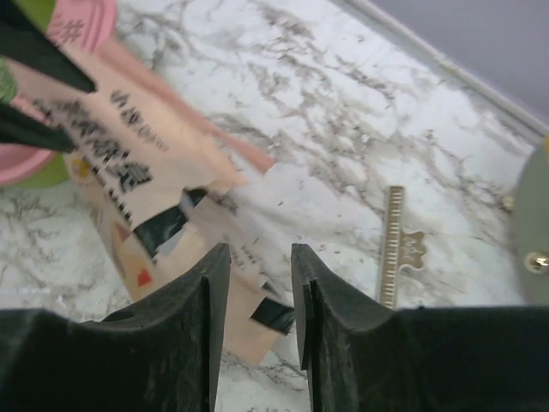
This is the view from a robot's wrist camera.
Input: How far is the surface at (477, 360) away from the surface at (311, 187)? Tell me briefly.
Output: The surface at (477, 360) and the surface at (311, 187) are 37.1 centimeters apart.
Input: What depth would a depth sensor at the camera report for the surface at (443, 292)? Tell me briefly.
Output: Measured from the camera, the surface at (443, 292) is 35.7 centimeters away.
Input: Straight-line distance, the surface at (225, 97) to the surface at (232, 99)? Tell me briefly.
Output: As the crow flies, the surface at (225, 97) to the surface at (232, 99) is 1.1 centimeters.
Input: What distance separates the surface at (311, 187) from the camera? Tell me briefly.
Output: The surface at (311, 187) has a depth from the camera of 39.9 centimeters.
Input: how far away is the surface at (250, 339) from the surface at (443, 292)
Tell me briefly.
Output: The 3D distance between the surface at (443, 292) and the surface at (250, 339) comes to 24.8 centimeters.
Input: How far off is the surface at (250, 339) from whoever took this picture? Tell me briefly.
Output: Seen from the camera, the surface at (250, 339) lies at a depth of 20.1 centimeters.
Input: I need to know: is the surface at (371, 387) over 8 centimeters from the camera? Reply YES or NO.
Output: NO
